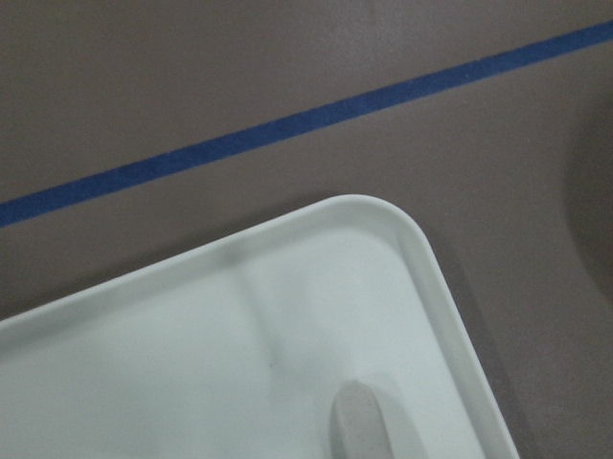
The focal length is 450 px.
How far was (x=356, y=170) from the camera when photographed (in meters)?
0.202

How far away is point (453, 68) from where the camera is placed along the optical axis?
0.213 meters

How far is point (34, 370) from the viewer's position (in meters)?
0.176

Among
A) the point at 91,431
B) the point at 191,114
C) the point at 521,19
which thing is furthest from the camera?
the point at 521,19

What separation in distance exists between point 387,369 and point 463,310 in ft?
0.141

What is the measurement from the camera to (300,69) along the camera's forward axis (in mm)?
206

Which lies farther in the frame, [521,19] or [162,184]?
[521,19]

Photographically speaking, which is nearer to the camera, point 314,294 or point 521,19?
point 314,294

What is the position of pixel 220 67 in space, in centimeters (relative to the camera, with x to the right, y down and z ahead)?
(-3.9, -7.5, 20.3)

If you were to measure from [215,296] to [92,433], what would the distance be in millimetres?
71

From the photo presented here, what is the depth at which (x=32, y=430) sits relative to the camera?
173 mm

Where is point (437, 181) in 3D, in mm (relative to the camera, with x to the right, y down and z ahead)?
(60, -23, 204)

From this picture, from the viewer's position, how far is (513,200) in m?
0.206

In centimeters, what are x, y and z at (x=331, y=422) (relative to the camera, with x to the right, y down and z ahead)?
(1.0, 7.8, 18.3)

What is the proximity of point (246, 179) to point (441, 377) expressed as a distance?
0.120 metres

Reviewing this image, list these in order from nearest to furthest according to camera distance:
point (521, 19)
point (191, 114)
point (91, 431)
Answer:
point (91, 431)
point (191, 114)
point (521, 19)

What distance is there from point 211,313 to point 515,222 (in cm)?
14.3

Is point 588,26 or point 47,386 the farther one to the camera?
point 588,26

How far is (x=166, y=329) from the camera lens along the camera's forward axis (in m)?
0.183

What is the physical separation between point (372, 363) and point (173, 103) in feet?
0.470

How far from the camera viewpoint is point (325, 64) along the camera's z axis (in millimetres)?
208

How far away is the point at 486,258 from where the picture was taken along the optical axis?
20.1cm

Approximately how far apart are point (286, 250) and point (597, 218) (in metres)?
0.147
